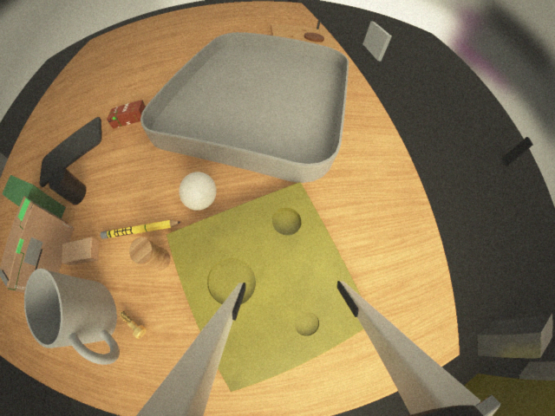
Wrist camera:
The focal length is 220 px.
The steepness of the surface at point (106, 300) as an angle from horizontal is 90°.
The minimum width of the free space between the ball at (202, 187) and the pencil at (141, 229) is 18 millimetres.
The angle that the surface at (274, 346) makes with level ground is 0°.
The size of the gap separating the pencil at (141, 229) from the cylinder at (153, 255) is 20 millimetres.
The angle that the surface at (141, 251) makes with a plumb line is 90°.
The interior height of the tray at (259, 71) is 32 millimetres.
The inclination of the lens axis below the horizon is 67°.
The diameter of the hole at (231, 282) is 46 millimetres.
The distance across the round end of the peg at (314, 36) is 48 millimetres.
